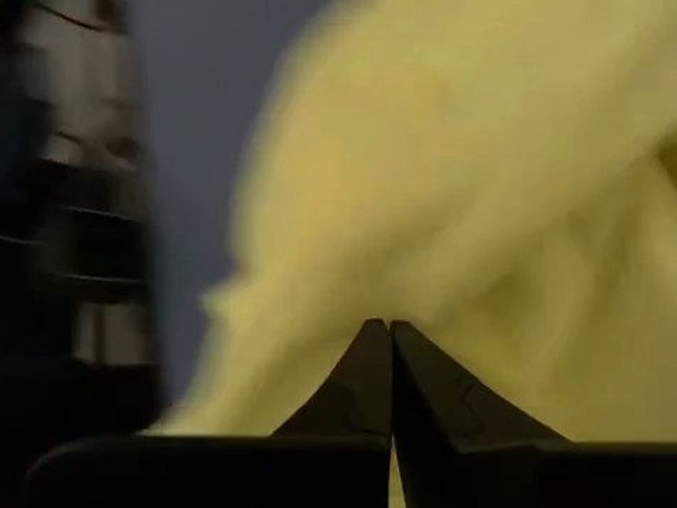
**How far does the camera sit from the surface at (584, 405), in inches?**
That's 4.5 inches.

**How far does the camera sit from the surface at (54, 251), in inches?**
That's 9.4 inches.

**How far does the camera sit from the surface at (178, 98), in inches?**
That's 11.2 inches.

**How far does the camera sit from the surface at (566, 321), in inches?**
That's 4.4 inches.

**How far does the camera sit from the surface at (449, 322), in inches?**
That's 4.6 inches.

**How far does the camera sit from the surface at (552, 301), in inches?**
That's 4.4 inches.

